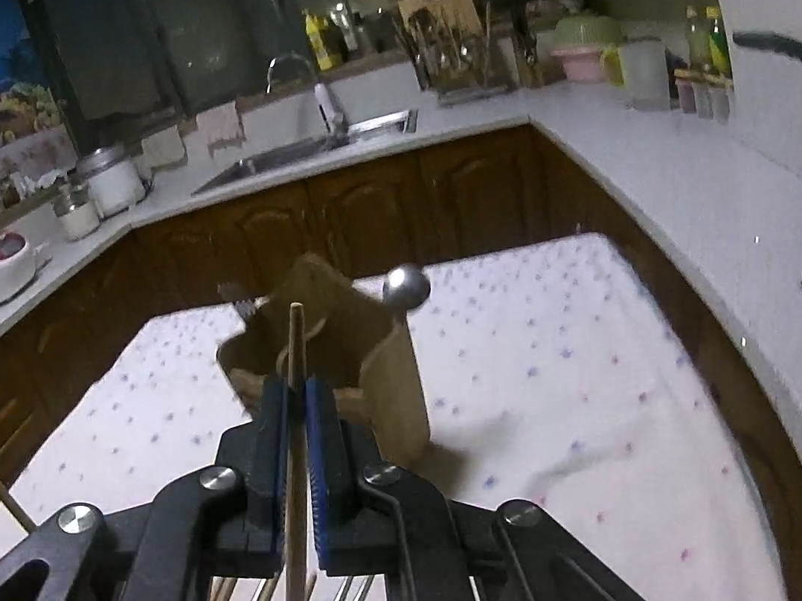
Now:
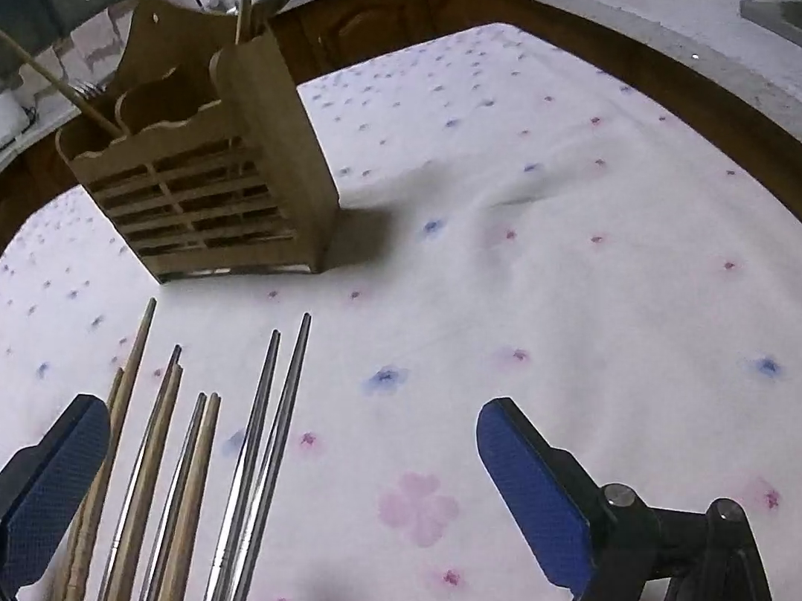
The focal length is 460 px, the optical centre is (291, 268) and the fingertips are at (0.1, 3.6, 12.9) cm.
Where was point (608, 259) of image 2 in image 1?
[602, 536]
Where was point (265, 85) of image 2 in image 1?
[395, 374]
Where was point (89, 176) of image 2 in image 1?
[240, 386]
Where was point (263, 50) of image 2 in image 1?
[399, 345]
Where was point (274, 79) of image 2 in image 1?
[400, 364]
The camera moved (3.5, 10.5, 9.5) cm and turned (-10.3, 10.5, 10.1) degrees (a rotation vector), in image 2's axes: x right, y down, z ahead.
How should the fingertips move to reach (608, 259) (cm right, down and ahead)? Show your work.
In image 1: (602, 536)
Lens distortion: too large to triangulate
Depth ≈ 18.4 cm
Right of the camera ≈ 15.4 cm
Down from the camera ≈ -0.4 cm
From the fingertips = (right, down, depth) − fingertips = (15.4, -0.4, 18.4) − (0.1, 3.6, 12.9) = (15.3, -4.0, 5.5) cm
Between the fingers? no
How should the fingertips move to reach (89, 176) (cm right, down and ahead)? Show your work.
In image 1: (240, 386)
Lens distortion: too large to triangulate
Depth ≈ 28.1 cm
Right of the camera ≈ -13.4 cm
Down from the camera ≈ -6.1 cm
From the fingertips = (right, down, depth) − fingertips = (-13.4, -6.1, 28.1) − (0.1, 3.6, 12.9) = (-13.5, -9.7, 15.2) cm
Between the fingers? no
